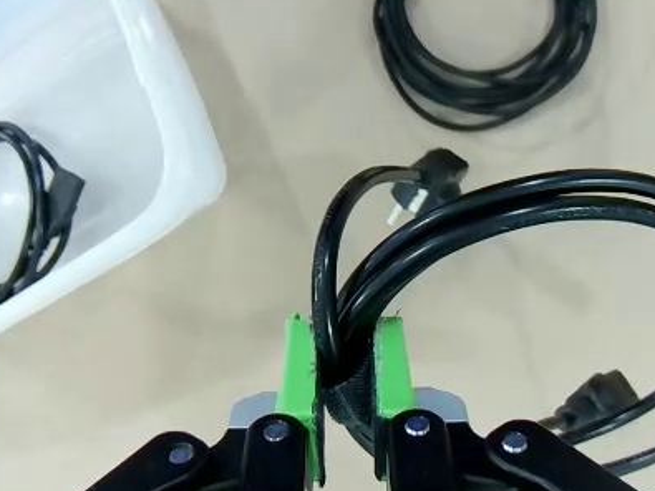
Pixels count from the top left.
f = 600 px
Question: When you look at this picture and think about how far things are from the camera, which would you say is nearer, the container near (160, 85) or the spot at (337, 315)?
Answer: the spot at (337, 315)

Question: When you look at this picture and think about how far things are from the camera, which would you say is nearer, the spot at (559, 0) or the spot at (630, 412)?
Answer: the spot at (630, 412)

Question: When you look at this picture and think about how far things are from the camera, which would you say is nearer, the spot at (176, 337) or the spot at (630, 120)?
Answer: the spot at (630, 120)

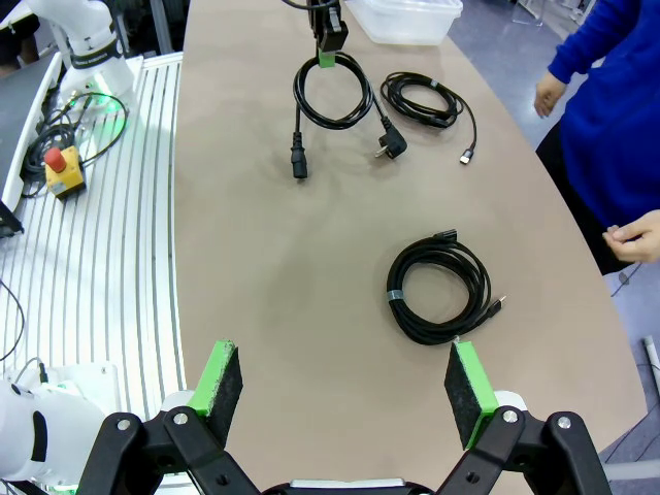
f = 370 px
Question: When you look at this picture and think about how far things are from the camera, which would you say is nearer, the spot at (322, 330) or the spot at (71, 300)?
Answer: the spot at (322, 330)

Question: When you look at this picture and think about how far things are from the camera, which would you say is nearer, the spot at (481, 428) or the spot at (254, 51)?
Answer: the spot at (481, 428)

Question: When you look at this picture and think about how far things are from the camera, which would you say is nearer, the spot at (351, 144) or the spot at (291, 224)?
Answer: the spot at (291, 224)

